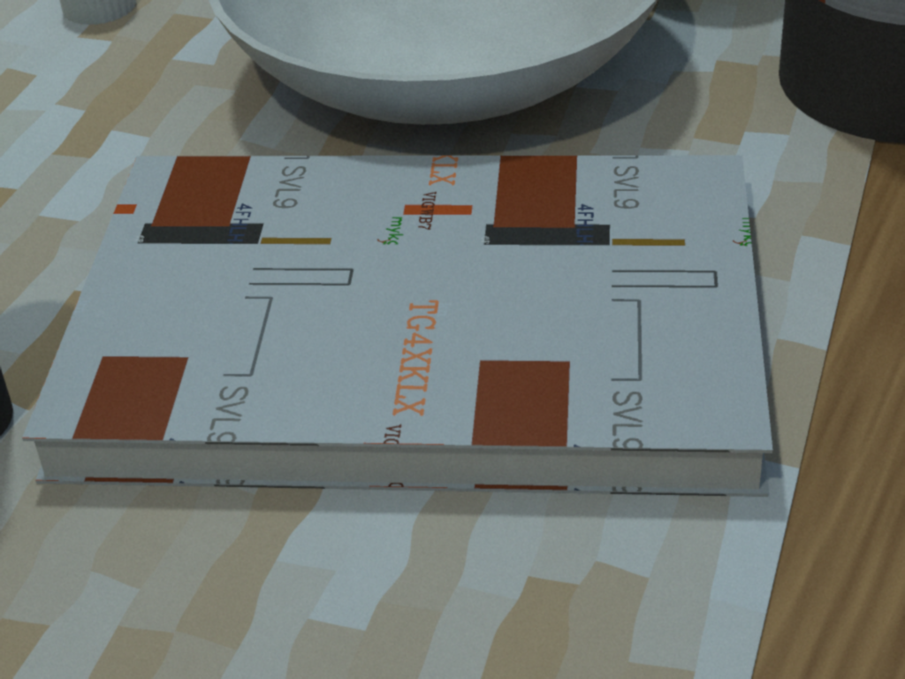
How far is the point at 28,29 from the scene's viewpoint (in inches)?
22.52

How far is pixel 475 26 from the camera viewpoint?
1.799 ft

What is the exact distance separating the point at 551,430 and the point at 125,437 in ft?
0.33

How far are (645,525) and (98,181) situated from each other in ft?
0.71

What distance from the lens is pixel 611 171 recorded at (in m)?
0.46

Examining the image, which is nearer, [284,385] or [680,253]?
[284,385]

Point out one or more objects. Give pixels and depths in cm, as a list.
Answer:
- book (417, 328): 40.9 cm

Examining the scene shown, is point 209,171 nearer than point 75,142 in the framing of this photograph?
Yes

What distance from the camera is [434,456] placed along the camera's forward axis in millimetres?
381

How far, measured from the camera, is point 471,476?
385mm

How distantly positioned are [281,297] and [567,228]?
80 mm

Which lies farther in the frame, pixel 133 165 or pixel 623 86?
pixel 623 86

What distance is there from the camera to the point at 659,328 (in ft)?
1.33

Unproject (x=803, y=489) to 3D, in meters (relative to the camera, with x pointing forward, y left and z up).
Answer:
(0.382, -0.083, -0.035)

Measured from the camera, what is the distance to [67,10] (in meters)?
0.57

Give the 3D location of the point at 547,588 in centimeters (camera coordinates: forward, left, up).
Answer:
(36.1, -2.1, -5.6)

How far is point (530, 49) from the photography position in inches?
21.05

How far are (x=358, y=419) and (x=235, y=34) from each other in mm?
154
